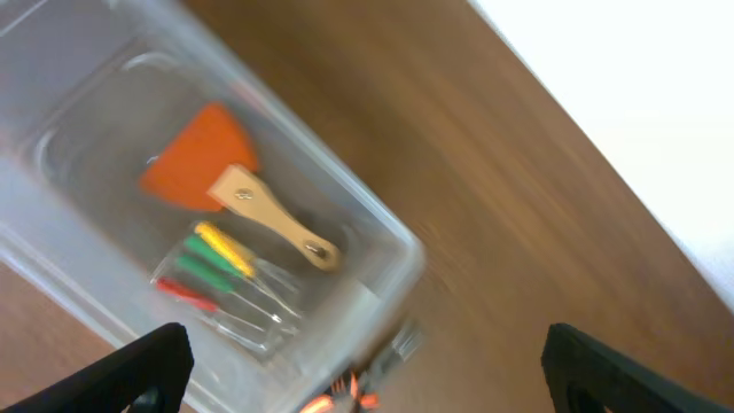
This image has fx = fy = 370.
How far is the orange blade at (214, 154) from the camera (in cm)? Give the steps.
True span ≈ 9.3 cm
Endpoints: (170, 202), (240, 127)
Span in pixels = √((240 − 170)² + (202 − 127)²) = 103 px
Depth = focal length × true span ÷ span in pixels = 370 × 9.3 ÷ 103 = 33.4 cm
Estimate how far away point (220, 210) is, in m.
0.342
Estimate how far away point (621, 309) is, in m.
0.427
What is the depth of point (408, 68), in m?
0.395
